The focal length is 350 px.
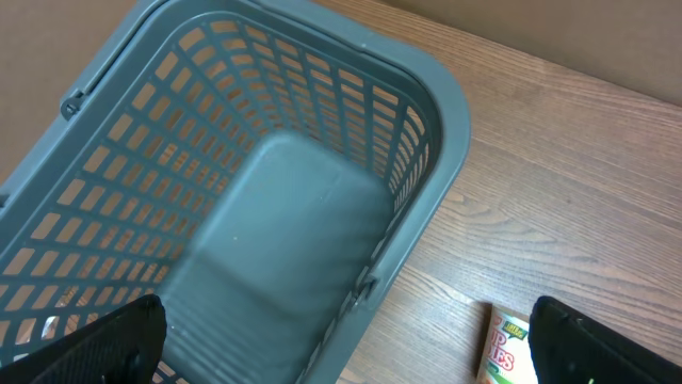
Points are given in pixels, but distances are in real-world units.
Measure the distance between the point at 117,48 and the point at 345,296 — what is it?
14.34 inches

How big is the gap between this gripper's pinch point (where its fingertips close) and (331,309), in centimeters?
38.3

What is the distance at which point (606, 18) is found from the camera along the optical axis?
430 millimetres

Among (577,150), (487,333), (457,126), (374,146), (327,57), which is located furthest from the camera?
(577,150)

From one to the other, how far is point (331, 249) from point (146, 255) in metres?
0.236

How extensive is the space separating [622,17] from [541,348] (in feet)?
1.699

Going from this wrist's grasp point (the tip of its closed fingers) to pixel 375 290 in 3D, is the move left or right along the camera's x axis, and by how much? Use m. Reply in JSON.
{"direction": "right", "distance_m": 0.021}

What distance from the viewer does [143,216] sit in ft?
1.291

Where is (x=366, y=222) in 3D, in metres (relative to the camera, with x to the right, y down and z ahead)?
(0.033, 0.039, 0.480)

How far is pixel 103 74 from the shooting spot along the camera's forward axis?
0.933ft

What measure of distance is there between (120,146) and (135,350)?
0.298 meters

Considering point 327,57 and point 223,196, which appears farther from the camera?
point 223,196

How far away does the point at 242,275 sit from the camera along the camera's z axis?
485 millimetres

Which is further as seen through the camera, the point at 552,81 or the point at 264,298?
the point at 552,81

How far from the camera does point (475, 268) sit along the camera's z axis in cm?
47.1

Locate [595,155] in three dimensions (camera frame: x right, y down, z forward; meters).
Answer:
(0.359, -0.055, 0.487)

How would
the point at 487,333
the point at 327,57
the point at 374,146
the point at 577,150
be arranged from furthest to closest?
the point at 577,150, the point at 487,333, the point at 374,146, the point at 327,57

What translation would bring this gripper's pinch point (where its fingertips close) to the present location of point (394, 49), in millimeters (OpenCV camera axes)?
(39, -139, 157)

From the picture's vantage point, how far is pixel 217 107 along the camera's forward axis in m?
0.406

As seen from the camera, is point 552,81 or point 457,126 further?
point 552,81

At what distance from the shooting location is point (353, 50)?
267mm

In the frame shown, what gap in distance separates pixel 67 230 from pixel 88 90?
13.7cm

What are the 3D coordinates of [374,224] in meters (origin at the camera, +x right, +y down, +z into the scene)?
(0.044, 0.042, 0.477)

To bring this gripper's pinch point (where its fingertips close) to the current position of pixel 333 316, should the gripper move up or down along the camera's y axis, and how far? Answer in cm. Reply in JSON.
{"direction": "down", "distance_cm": 12.7}

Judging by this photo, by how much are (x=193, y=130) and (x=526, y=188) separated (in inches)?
17.57

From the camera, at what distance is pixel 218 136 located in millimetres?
437

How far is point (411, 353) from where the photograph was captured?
45.6cm
